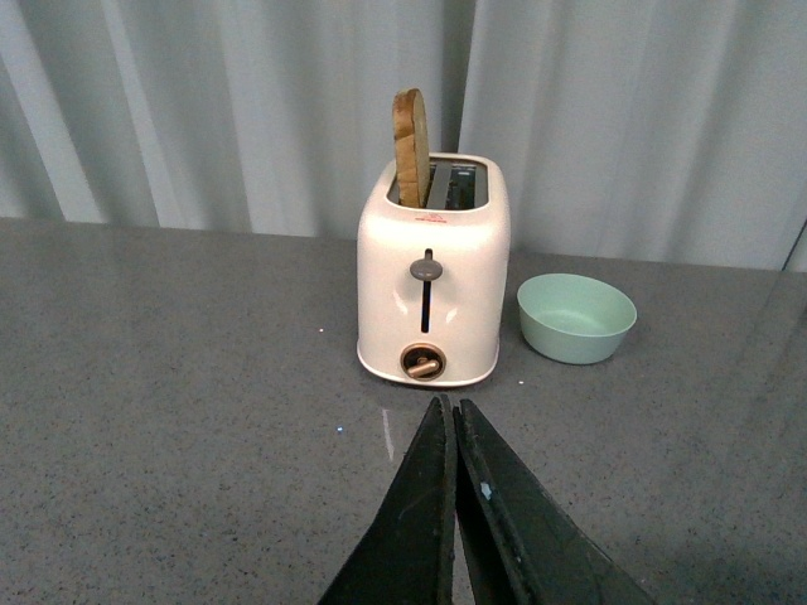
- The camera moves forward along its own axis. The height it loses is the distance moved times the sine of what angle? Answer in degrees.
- 31°
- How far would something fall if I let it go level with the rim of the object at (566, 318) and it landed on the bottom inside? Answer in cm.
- 4.2 centimeters
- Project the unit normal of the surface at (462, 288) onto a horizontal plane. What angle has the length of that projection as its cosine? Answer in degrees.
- 0°
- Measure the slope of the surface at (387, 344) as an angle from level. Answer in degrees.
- 90°
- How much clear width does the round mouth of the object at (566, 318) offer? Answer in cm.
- 12.1 centimeters
